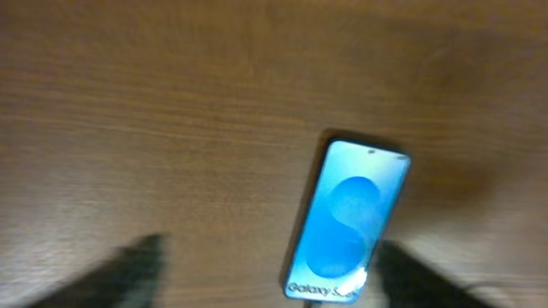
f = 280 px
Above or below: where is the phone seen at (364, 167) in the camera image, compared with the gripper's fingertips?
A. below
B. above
B
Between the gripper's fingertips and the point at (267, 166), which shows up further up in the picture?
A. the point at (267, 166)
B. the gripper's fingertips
A
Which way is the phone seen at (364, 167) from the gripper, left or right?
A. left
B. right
B
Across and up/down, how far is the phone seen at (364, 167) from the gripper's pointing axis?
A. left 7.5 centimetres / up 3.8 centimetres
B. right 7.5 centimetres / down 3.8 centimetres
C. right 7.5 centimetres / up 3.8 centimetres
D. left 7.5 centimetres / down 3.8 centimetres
B
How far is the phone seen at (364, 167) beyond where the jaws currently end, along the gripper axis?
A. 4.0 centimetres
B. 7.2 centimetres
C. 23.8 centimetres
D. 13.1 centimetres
D
